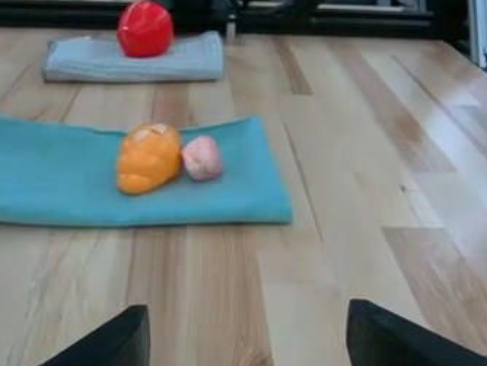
Question: whats the distance to the teal cloth seen at x=25, y=185 from the gripper fingers
Report lengths in m. A rough figure will do. Answer in JSON.
Answer: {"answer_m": 0.25}

